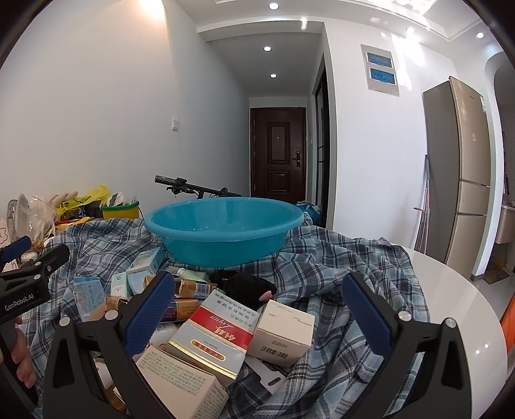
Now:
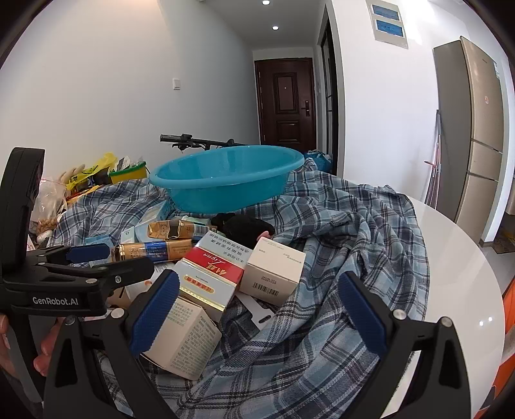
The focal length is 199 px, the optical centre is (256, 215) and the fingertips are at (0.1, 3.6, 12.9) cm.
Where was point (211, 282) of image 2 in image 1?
[221, 348]
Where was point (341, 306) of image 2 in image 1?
[354, 365]
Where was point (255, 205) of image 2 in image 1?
[254, 261]
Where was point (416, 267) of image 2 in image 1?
[416, 316]
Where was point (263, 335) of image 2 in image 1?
[278, 398]
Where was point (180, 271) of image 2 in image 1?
[187, 334]
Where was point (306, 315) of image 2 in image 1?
[317, 375]
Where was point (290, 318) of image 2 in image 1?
[303, 380]
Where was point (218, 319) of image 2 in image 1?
[228, 385]
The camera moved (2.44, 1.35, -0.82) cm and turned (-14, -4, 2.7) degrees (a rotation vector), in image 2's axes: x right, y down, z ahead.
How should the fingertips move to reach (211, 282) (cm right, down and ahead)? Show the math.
In image 1: (221, 348)
Lens distortion: large, but it has little effect on this depth
Without the rotation = (221, 348) rotated by (14, 4, -2.7) degrees = (243, 287)
Disparity in x = 243 − 211 = 32 px
Pixels from centre = 243 − 256 = -13 px
Depth = (focal length × move right − pixels from centre × move ahead) ÷ disparity = (199 × 2.44 − (-13) × (-0.82)) ÷ 32 = (485.56 − 10.66) ÷ 32 = 474.9 ÷ 32 = 14.8 cm
Right of the camera ≈ -3.5 cm
Down from the camera ≈ 5.3 cm
From the fingertips = (right, down, depth) − fingertips = (-3.5, 5.3, 14.8) − (0.1, 3.6, 12.9) = (-3.6, 1.7, 1.9) cm
Is that point where the fingertips would close? no
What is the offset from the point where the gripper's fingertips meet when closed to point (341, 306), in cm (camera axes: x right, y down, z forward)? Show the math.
In image 1: (354, 365)
Lens distortion: too large to triangulate
Depth by eye ≈ 14.9 cm
Right of the camera ≈ 7.5 cm
Down from the camera ≈ 8.0 cm
From the fingertips = (right, down, depth) − fingertips = (7.5, 8.0, 14.9) − (0.1, 3.6, 12.9) = (7.4, 4.4, 2.0) cm
Is that point where the fingertips would close? no
